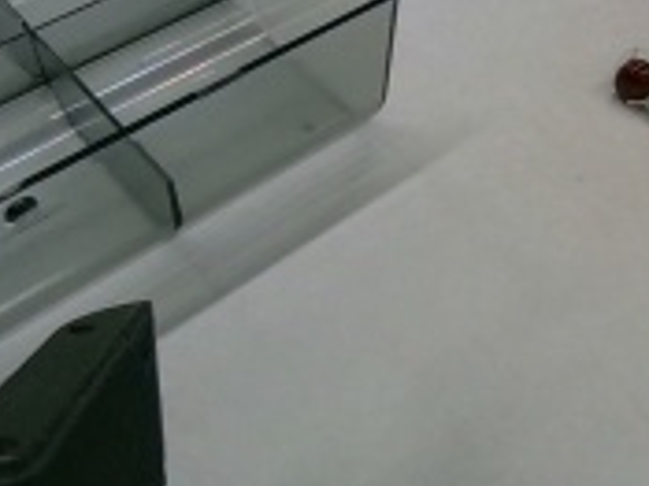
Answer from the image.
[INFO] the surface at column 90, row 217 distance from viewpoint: 0.180 m
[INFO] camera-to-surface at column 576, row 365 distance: 0.174 m
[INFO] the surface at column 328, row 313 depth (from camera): 0.183 m
